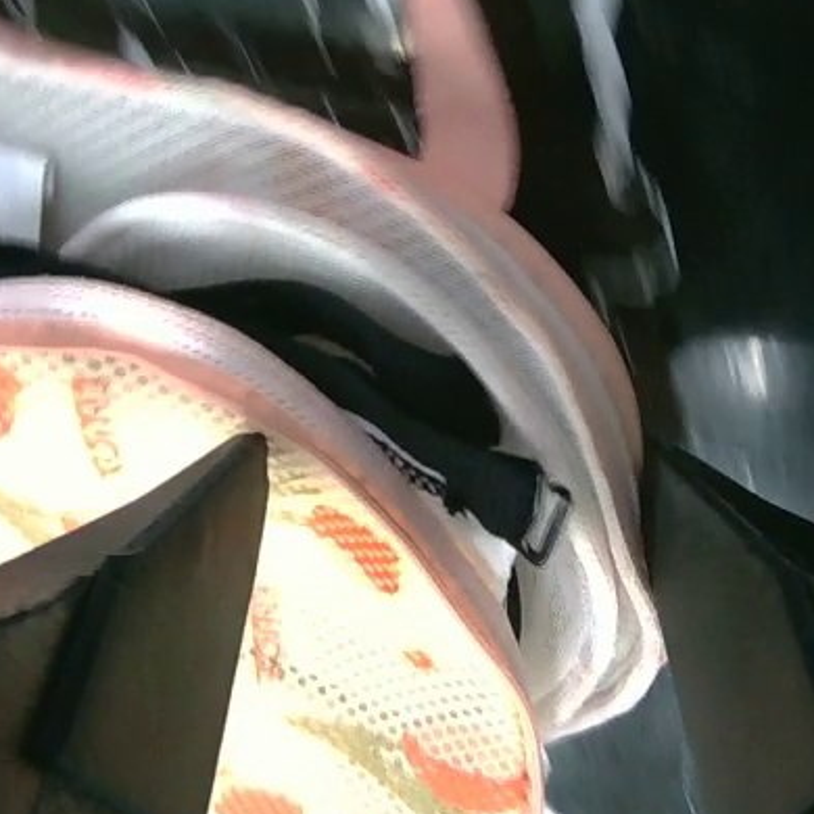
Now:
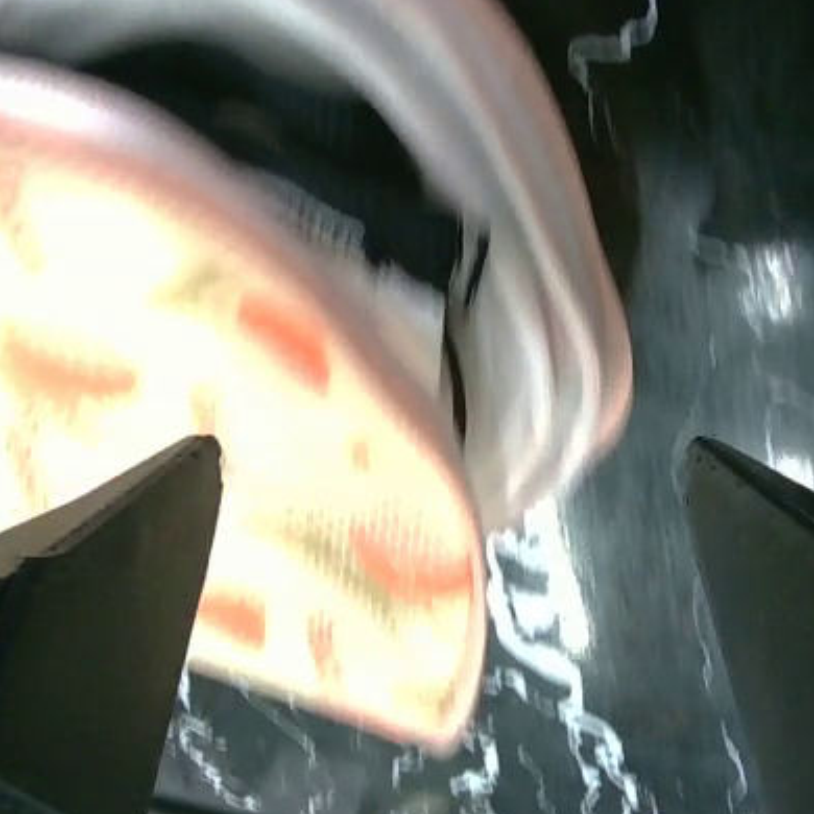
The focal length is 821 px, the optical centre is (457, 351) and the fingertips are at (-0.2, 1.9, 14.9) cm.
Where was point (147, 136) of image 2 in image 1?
[236, 358]
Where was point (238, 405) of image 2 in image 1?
[299, 608]
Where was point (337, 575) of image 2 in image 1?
[384, 778]
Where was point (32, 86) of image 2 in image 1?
[128, 305]
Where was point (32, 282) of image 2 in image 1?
[106, 481]
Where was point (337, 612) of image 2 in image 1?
out of view
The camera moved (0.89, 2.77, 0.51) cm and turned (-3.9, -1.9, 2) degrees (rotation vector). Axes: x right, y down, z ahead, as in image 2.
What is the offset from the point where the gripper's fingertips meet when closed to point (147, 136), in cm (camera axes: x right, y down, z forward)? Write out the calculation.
Match in image 1: (236, 358)
Lens distortion: small
Without the rotation = (236, 358) rotated by (3.9, 1.9, -2) degrees = (264, 309)
Shift in y = 309 - 136 = 173 px
Pixels from centre = 309 - 351 = -42 px
Depth = (focal length · move down - pixels from centre · move ahead) / shift = (821 · 2.77 - (-42) · 0.51) / 173 = (2274.17 - (-21.42)) / 173 = 2295.59 / 173 = 13.3 cm
Right of the camera = (x - centre x) · depth / focal length = (147 - 457) · 13.3 / 821 = -5.0 cm
Down from the camera = (y - centre y) · depth / focal length = (136 - 351) · 13.3 / 821 = -3.5 cm
From the fingertips = (right, down, depth) - fingertips = (-5.0, -3.5, 13.3) - (-0.2, 1.9, 14.9) = (-4.8, -5.4, -1.6) cm
Would the fingertips close on that exact spot? no
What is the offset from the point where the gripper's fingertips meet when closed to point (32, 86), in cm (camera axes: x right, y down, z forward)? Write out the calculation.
Match in image 1: (128, 305)
Lens distortion: small
Without the rotation = (128, 305) rotated by (3.9, 1.9, -2) degrees = (155, 261)
Shift in y = 261 - 86 = 175 px
Pixels from centre = 261 - 351 = -90 px
Depth = (focal length · move down - pixels from centre · move ahead) / shift = (821 · 2.77 - (-90) · 0.51) / 175 = (2274.17 - (-45.9)) / 175 = 2320.07 / 175 = 13.3 cm
Right of the camera = (x - centre x) · depth / focal length = (32 - 457) · 13.3 / 821 = -6.9 cm
Down from the camera = (y - centre y) · depth / focal length = (86 - 351) · 13.3 / 821 = -4.3 cm
From the fingertips = (right, down, depth) - fingertips = (-6.9, -4.3, 13.3) - (-0.2, 1.9, 14.9) = (-6.7, -6.2, -1.6) cm
Would the fingertips close on that exact spot? no
